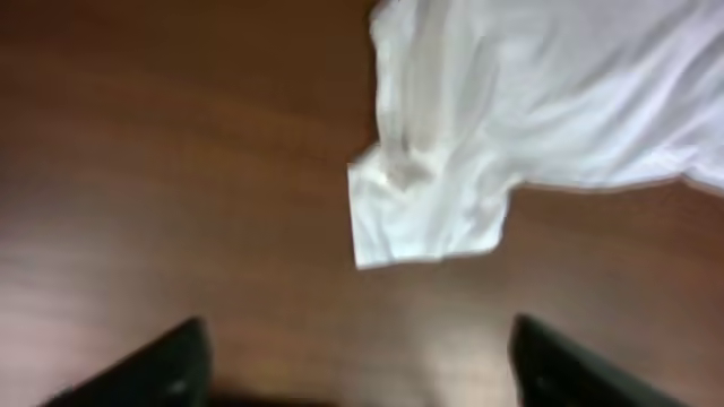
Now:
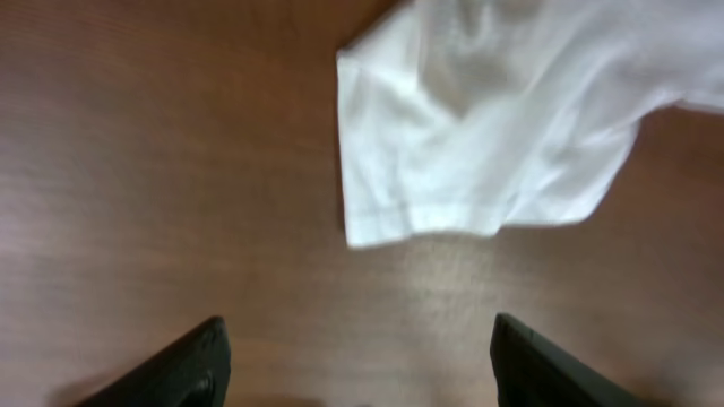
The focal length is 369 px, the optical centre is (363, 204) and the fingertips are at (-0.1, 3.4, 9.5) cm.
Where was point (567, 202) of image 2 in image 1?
[479, 239]
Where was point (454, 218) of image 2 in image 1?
[416, 250]
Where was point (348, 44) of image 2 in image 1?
[352, 160]
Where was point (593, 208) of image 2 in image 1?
[498, 240]
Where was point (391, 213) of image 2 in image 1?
[380, 248]
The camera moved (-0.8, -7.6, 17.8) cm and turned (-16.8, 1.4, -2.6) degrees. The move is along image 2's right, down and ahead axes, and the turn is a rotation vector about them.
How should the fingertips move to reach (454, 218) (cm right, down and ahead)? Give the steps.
In image 1: (416, 250)
Lens distortion: small
With the camera's turn undone = (416, 250) rotated by (16.8, -1.4, 2.6) degrees = (407, 143)
Shift in y = 143 - 218 = -75 px
Pixels from centre = 143 - 204 = -61 px
Depth = (focal length · move down - pixels from centre · move ahead) / shift = (369 · (-7.6) - (-61) · 17.8) / (-75) = (-2804.4 - (-1085.8)) / (-75) = -1718.6 / (-75) = 22.9 cm
Right of the camera = (x - centre x) · depth / focal length = (454 - 363) · 22.9 / 369 = 5.6 cm
Down from the camera = (y - centre y) · depth / focal length = (218 - 204) · 22.9 / 369 = 0.9 cm
Offset = (right, down, depth) - fingertips = (5.6, 0.9, 22.9) - (-0.1, 3.4, 9.5) = (5.7, -2.5, 13.4) cm
Is that point where the fingertips would close? no
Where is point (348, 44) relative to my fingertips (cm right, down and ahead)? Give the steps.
In image 1: (352, 160)
Lens distortion: small
With the camera's turn undone = (352, 160) rotated by (16.8, -1.4, 2.6) degrees = (346, 42)
Shift in x = 346 - 348 = -2 px, too small to triangulate
Depth ≈ 18.1 cm
Right of the camera = (x - centre x) · depth / focal length = (348 - 363) · 18.1 / 369 = -0.7 cm
Down from the camera = (y - centre y) · depth / focal length = (44 - 204) · 18.1 / 369 = -7.8 cm
Offset = (right, down, depth) - fingertips = (-0.7, -7.8, 18.1) - (-0.1, 3.4, 9.5) = (-0.6, -11.2, 8.6) cm
Is that point where the fingertips would close? no
